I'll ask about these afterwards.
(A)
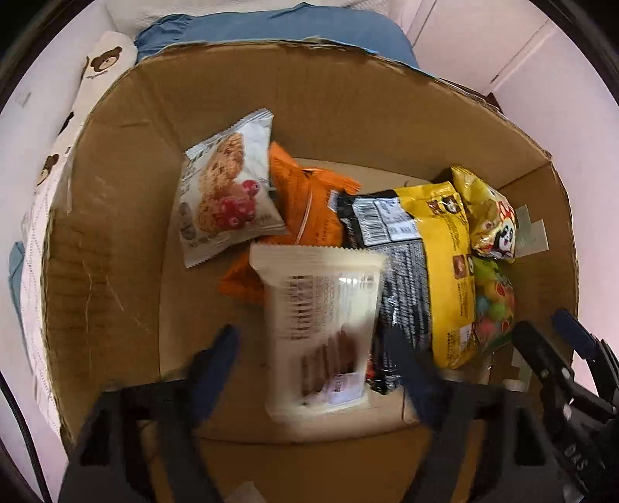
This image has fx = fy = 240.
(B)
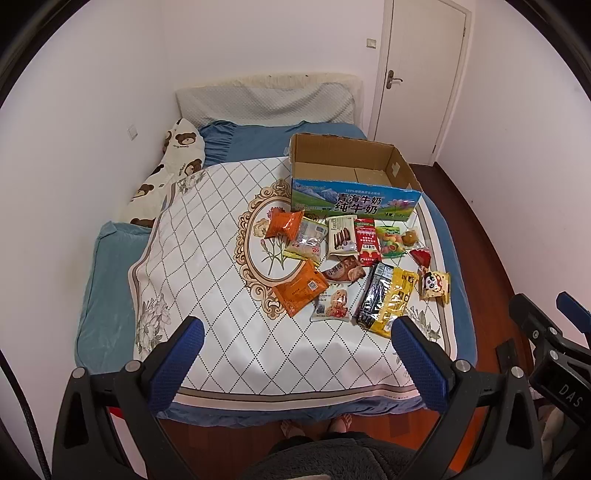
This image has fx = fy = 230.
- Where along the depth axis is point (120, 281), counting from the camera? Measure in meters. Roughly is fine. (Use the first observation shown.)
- It's roughly 0.11 metres from the lens.
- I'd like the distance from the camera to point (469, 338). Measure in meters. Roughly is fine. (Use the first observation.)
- I'd estimate 0.15 metres.
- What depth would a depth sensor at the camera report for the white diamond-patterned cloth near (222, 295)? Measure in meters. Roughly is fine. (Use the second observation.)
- The camera is 0.36 metres from the white diamond-patterned cloth near (222, 295).
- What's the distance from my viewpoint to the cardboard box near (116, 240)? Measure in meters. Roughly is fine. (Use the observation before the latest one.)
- Depth: 0.10 metres.
